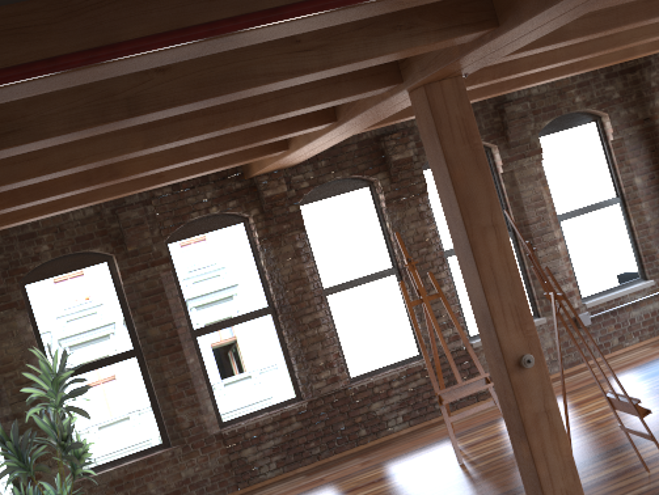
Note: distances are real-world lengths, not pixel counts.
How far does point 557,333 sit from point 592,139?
618 centimetres

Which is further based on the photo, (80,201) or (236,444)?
(236,444)

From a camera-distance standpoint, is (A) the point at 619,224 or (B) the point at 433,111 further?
(A) the point at 619,224

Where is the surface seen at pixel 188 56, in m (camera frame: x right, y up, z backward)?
(-0.53, 0.71, -4.38)

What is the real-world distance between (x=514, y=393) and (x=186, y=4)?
4.28 meters

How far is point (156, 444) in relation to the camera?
468 inches

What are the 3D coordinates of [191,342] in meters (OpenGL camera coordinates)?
(-1.41, -0.98, -11.96)

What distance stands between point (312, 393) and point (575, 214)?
380 centimetres

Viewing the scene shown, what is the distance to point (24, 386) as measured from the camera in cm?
1140

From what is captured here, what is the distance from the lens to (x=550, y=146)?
1342 centimetres

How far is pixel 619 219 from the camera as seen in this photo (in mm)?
13594

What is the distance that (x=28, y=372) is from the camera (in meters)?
11.4

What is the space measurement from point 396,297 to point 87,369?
3379 millimetres

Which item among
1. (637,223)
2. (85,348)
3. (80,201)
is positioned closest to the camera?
(80,201)

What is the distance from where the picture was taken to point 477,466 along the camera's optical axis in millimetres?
10012

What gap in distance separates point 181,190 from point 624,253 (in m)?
5.30

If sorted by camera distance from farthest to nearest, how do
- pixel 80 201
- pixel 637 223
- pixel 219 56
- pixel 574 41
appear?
pixel 637 223 > pixel 80 201 > pixel 574 41 > pixel 219 56

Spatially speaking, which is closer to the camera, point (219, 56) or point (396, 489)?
point (219, 56)

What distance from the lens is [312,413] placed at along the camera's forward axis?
1219 centimetres

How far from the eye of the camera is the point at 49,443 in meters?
10.6

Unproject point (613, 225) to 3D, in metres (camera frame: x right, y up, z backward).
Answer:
(3.36, 0.26, -13.57)

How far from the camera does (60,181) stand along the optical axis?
8313 mm

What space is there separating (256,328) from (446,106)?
5.20m
